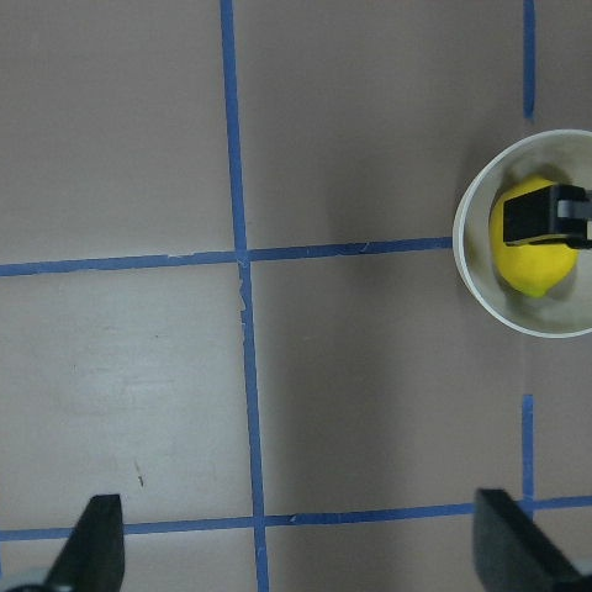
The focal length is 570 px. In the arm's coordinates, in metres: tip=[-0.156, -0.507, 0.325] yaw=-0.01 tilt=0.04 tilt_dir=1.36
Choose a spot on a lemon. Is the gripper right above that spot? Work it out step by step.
Lemon: at (533, 268)
Spot straight below the gripper: (264, 335)
Gap right in the image ≈ 0.201 m
Gap up in the image ≈ 0.056 m
Image right, in the arm's axes = (cos(yaw), sin(yaw)) = (cos(-0.01), sin(-0.01)) = (1.000, -0.010)
Image up, in the arm's axes = (-sin(yaw), cos(yaw)) = (0.010, 1.000)
Move = gap right · image right + gap up · image up = 0.201 · (1.000, -0.010) + 0.056 · (0.010, 1.000) = (0.202, 0.054) m
Target = tip + move = (-0.156, -0.507) + (0.202, 0.054) = (0.046, -0.453) m
Length of the move = √(0.202² + 0.054²) = 0.209 m
Lined up (within 0.02 m)? 0.209 ≥ 0.02, so no
